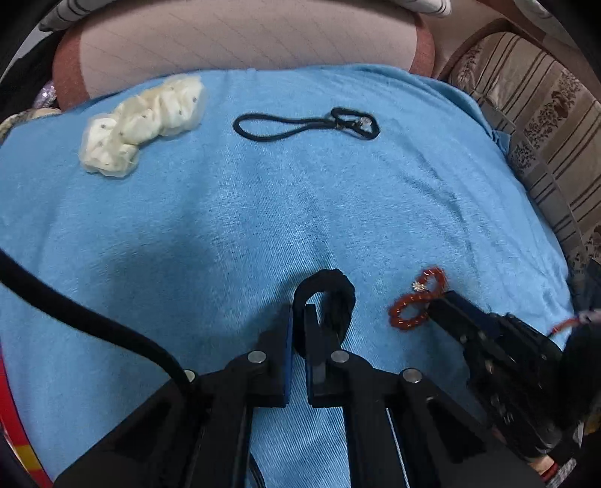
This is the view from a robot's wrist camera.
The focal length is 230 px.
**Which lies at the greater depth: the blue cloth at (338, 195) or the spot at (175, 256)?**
blue cloth at (338, 195)

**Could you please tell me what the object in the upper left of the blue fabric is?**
It is a cream-coloured scrunchie with small dots on it.

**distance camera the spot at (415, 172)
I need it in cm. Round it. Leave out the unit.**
20

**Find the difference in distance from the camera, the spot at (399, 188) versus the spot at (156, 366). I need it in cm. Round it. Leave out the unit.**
9

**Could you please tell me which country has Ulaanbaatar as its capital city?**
Mongolia

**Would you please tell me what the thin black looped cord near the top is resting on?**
The thin black looped cord is resting on the blue cloth.

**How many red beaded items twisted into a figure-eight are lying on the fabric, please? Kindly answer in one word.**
One

